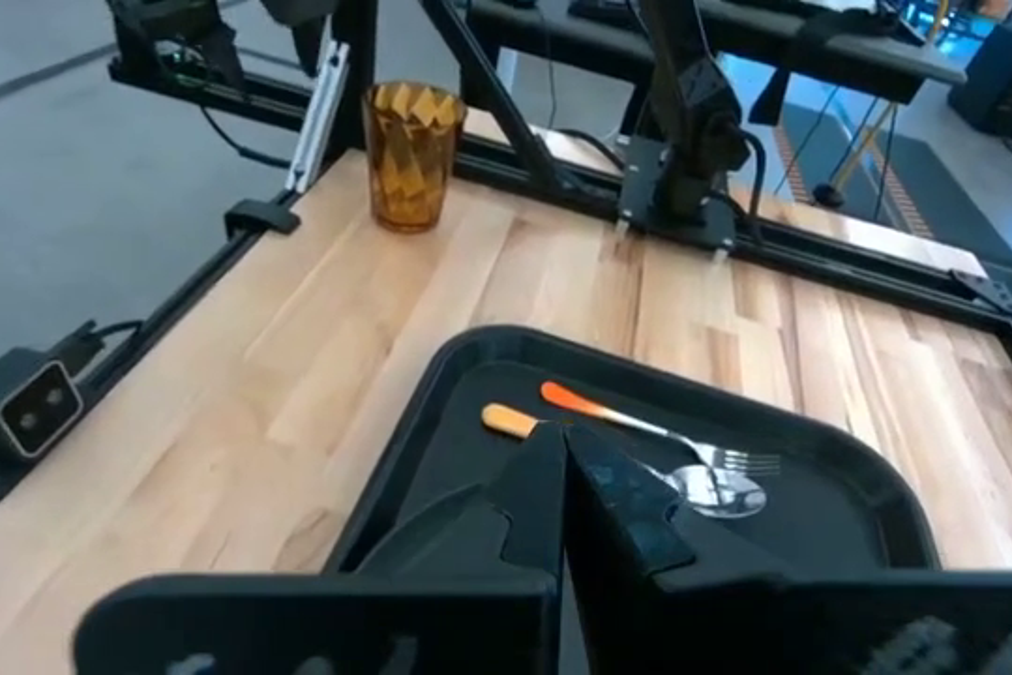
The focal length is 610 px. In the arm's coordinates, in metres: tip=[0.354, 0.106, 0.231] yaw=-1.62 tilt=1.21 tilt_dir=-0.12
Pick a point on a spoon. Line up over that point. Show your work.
Spoon: at (720, 495)
Spot straight below the gripper: below the picture
Error right in the picture ≈ 0.177 m
Error up in the picture ≈ 0.164 m
Picture right, in the arm's axes = (cos(yaw), sin(yaw)) = (cos(-1.62), sin(-1.62)) = (-0.049, -0.999)
Picture up, in the arm's axes = (-sin(yaw), cos(yaw)) = (0.999, -0.049)
Move = error right * picture right + error up * picture up = 0.177 * (-0.049, -0.999) + 0.164 * (0.999, -0.049) = (0.155, -0.185) m
Target = tip + move = (0.354, 0.106) + (0.155, -0.185) = (0.509, -0.079) m
Length of the move = sqrt(0.155^2 + (-0.185)^2) = 0.241 m
Already lined up (within 0.02 m)? 0.241 >= 0.02, so no
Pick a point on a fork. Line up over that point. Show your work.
Fork: at (741, 456)
Spot straight below the gripper: below the picture
Error right in the picture ≈ 0.211 m
Error up in the picture ≈ 0.211 m
Picture right, in the arm's axes = (cos(yaw), sin(yaw)) = (cos(-1.62), sin(-1.62)) = (-0.049, -0.999)
Picture up, in the arm's axes = (-sin(yaw), cos(yaw)) = (0.999, -0.049)
Move = error right * picture right + error up * picture up = 0.211 * (-0.049, -0.999) + 0.211 * (0.999, -0.049) = (0.200, -0.221) m
Target = tip + move = (0.354, 0.106) + (0.200, -0.221) = (0.554, -0.115) m
Length of the move = sqrt(0.200^2 + (-0.221)^2) = 0.298 m
Already lined up (within 0.02 m)? 0.298 >= 0.02, so no
